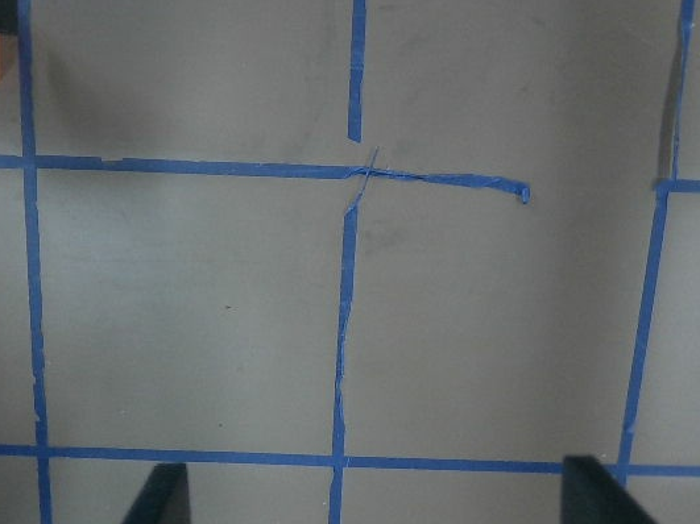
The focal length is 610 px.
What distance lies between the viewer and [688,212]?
0.479m

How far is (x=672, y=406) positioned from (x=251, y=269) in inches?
14.22

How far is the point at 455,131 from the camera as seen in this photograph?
459 mm

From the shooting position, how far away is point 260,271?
47.5 centimetres

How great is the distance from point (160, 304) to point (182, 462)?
0.449ft

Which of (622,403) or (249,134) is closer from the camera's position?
(249,134)

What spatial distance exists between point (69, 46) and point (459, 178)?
30.4 centimetres

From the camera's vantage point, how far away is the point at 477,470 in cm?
51.8

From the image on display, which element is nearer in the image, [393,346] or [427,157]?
[427,157]

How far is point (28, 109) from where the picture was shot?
442mm

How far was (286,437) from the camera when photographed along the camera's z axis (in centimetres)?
50.5

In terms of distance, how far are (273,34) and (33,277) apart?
26.2 cm

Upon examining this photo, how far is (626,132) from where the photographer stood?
1.524ft

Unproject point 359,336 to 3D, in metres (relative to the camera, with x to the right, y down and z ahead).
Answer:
(0.007, 0.059, 0.489)

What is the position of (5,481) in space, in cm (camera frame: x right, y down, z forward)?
(-28.8, 18.4, 50.3)

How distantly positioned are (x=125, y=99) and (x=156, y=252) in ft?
0.382

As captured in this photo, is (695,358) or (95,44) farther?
(695,358)

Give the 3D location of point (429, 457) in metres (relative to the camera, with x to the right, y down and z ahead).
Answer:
(0.065, 0.163, 0.513)

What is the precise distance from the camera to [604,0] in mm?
445

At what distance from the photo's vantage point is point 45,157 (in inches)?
17.71

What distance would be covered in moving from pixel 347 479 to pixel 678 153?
0.367 meters
